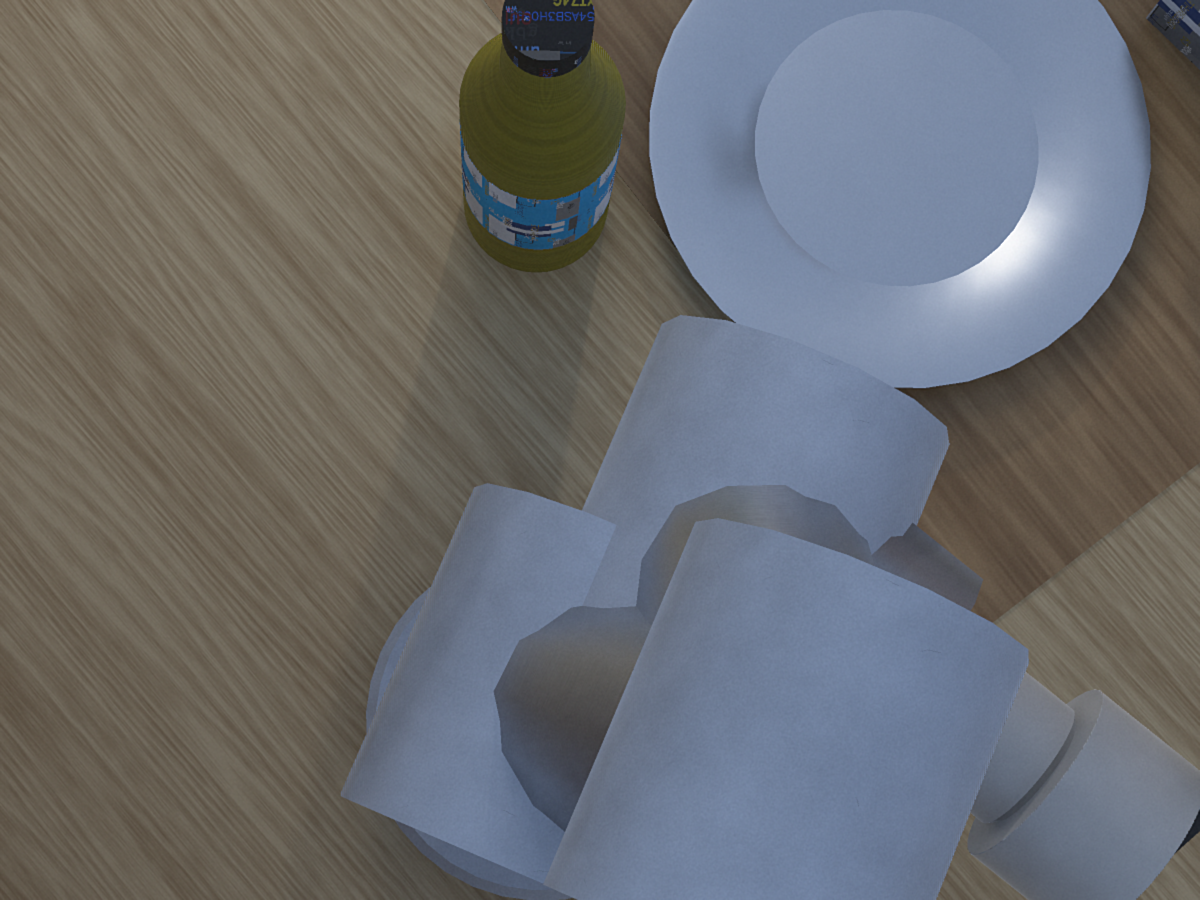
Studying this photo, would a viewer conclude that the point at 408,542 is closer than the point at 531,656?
No

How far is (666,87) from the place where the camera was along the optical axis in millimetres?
1022

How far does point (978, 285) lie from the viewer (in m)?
1.02

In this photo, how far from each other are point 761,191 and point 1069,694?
0.24 meters

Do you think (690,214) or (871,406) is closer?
(871,406)

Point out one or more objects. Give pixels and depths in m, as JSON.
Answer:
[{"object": "bottle", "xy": [540, 136], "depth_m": 0.861}]

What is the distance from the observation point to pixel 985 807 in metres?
0.81

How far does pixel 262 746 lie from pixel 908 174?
353mm

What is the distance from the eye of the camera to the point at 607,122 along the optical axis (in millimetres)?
877

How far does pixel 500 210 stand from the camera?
3.078ft

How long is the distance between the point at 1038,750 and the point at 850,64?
0.35m

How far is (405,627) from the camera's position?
962mm

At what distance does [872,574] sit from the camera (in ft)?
2.20

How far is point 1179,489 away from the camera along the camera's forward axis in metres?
1.02

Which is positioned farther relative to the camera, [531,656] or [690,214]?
[690,214]

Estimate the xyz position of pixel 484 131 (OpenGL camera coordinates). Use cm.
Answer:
(-4.1, 11.2, -87.5)

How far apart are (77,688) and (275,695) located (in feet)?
0.26

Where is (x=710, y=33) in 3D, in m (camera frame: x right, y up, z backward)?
(0.046, 0.173, -1.028)
